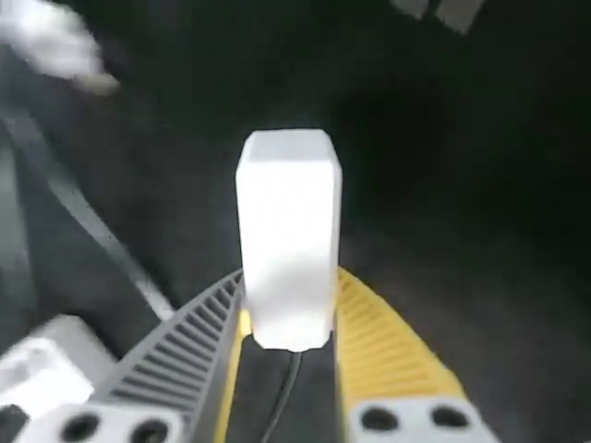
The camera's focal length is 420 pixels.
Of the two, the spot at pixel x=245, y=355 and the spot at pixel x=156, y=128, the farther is the spot at pixel x=245, y=355.
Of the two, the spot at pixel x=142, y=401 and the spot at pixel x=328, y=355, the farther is the spot at pixel x=328, y=355.
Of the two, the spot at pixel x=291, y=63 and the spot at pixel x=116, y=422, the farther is the spot at pixel x=291, y=63.
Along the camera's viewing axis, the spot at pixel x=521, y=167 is 130 millimetres out.
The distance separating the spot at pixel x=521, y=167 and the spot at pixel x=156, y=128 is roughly 118 millimetres.
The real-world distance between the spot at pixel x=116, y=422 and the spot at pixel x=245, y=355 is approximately 105 millimetres.
